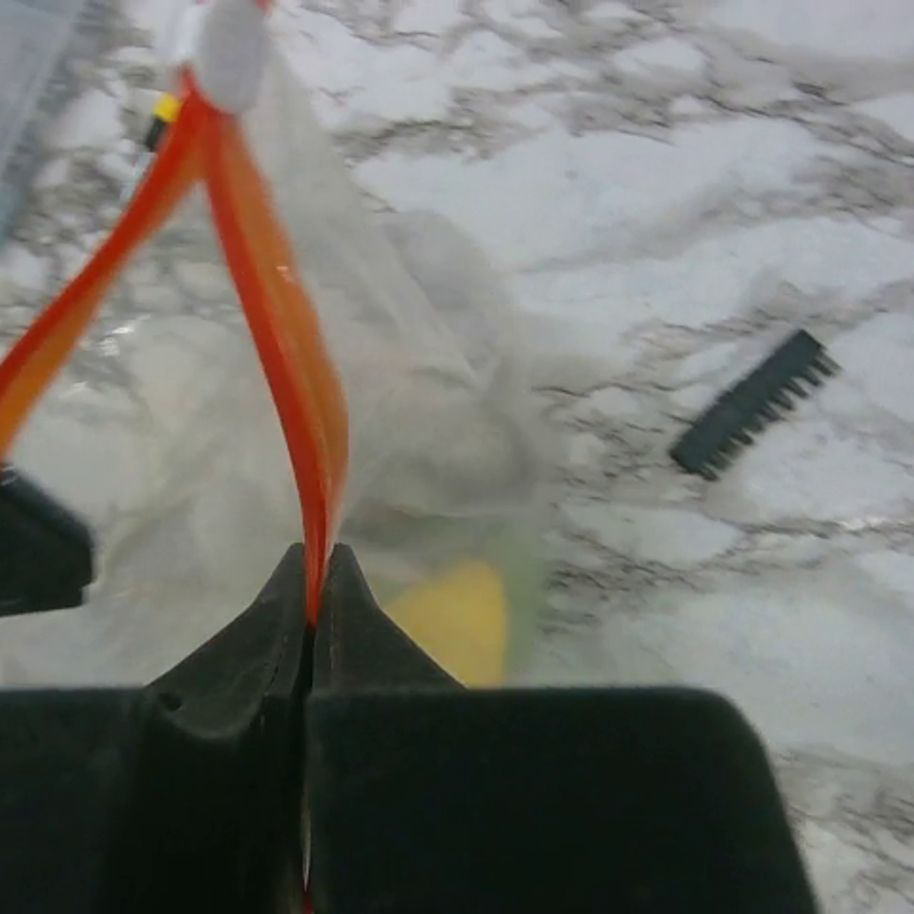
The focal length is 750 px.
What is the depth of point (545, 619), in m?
0.355
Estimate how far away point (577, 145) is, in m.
0.370
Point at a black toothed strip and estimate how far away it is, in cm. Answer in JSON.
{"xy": [770, 391], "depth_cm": 32.5}
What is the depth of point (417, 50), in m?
0.405
